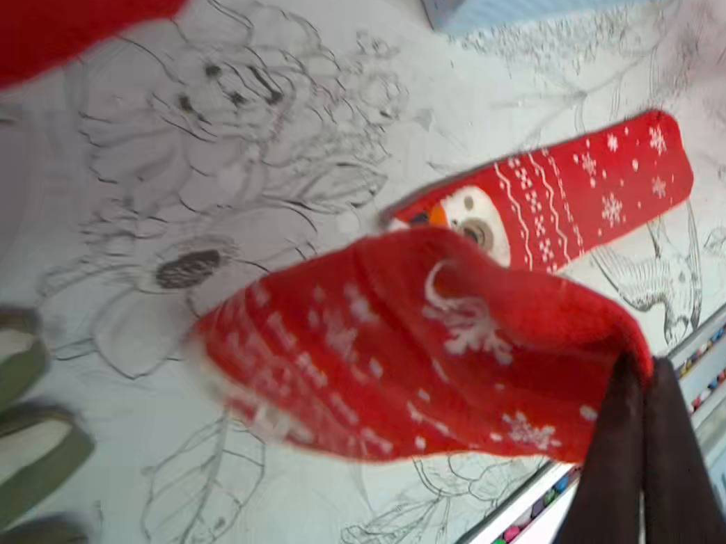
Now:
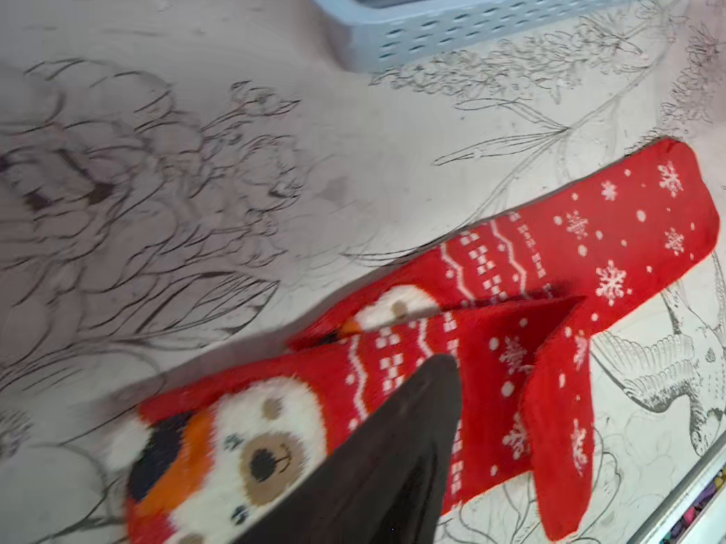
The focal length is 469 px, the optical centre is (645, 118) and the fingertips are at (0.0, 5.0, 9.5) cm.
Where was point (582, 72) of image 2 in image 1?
[596, 51]
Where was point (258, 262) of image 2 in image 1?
[373, 160]
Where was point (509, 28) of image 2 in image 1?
[549, 11]
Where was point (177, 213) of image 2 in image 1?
[322, 119]
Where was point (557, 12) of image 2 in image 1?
[585, 2]
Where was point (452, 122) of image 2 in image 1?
[503, 78]
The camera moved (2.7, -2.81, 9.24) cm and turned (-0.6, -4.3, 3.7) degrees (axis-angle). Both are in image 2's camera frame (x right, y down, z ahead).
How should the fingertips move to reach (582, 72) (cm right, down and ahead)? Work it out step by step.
Same point in image 1: (596, 51)
Lens distortion: small
Corrected for the turn = (596, 51) rotated by (0.6, 4.3, -3.7) degrees = (627, 49)
Parallax in x = 627 - 582 = 45 px
Pixels from centre = 627 - 645 = -18 px
Depth = (focal length · move right - pixels from centre · move ahead) / parallax = (469 · 2.7 - (-18) · 9.24) / 45 = (1266.3 - (-166.32)) / 45 = 1432.62 / 45 = 31.8 cm
Right of the camera = (x - centre x) · depth / focal length = (582 - 645) · 31.8 / 469 = -4.3 cm
Down from the camera = (y - centre y) · depth / focal length = (72 - 118) · 31.8 / 469 = -3.1 cm
From the fingertips = (right, down, depth) - fingertips = (-4.3, -3.1, 31.8) - (0.0, 5.0, 9.5) = (-4.3, -8.1, 22.3) cm
Would closing now pinch that exact spot? no
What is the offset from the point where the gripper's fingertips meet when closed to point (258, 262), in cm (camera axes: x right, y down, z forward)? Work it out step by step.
Same point in image 1: (373, 160)
Lens distortion: small
Corrected for the turn = (373, 160) rotated by (0.6, 4.3, -3.7) degrees = (421, 169)
Parallax in x = 421 - 258 = 163 px
Pixels from centre = 421 - 645 = -224 px
Depth = (focal length · move right - pixels from centre · move ahead) / parallax = (469 · 2.7 - (-224) · 9.24) / 163 = (1266.3 - (-2069.76)) / 163 = 3336.06 / 163 = 20.5 cm
Right of the camera ≈ -16.9 cm
Down from the camera ≈ 5.9 cm
From the fingertips = (right, down, depth) - fingertips = (-16.9, 5.9, 20.5) - (0.0, 5.0, 9.5) = (-16.9, 0.9, 11.0) cm
Would closing now pinch that exact spot? no
